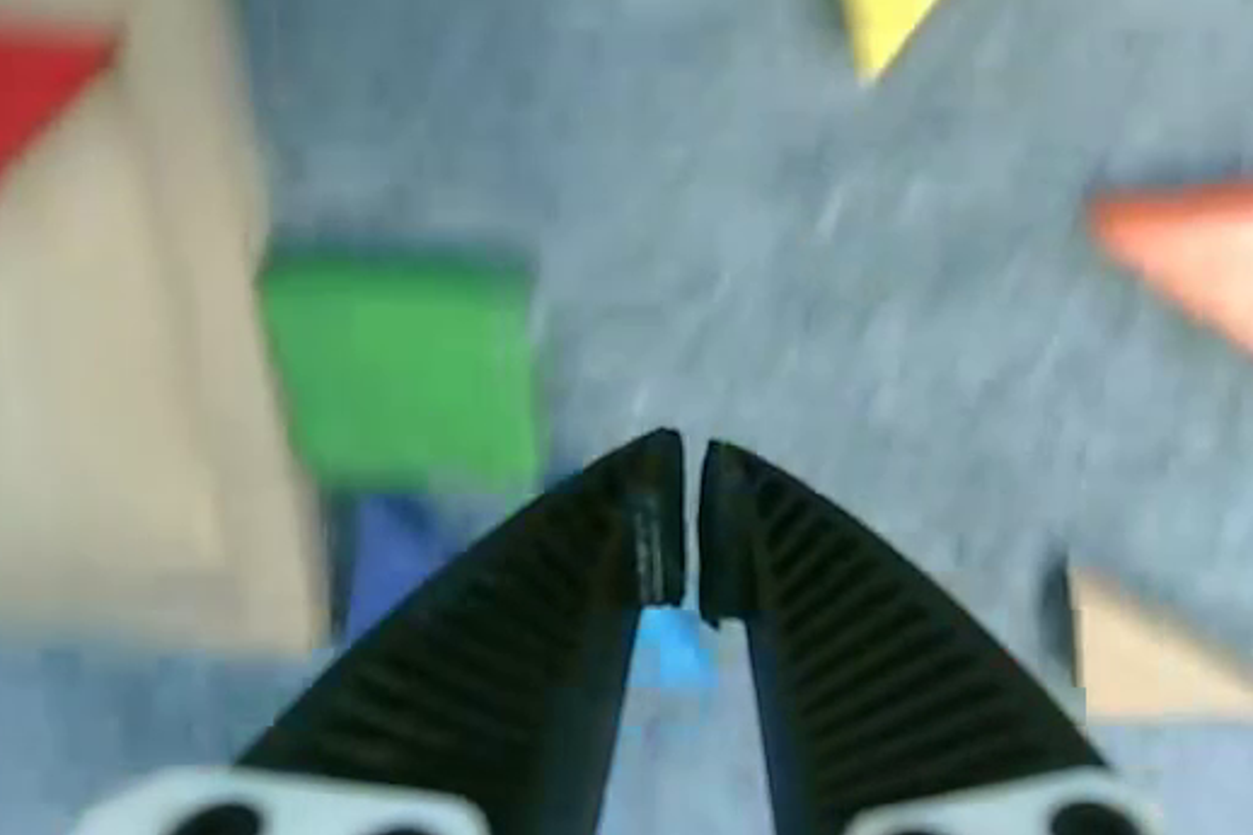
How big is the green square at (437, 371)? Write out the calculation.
Actual span ≈ 3.6 cm
Edge pixels: (279, 371), (530, 371)
Span in the image = 530 - 279 = 251 px
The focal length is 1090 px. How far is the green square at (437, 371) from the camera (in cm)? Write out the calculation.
Depth = focal length * actual span / span in the image = 1090 * 3.6 / 251 = 15.6 cm
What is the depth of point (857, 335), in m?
0.16
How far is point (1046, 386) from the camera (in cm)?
16.4
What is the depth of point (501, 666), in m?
0.09
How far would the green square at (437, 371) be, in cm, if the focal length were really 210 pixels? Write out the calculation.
Depth = focal length * actual span / span in the image = 210 * 3.6 / 251 = 3.0 cm
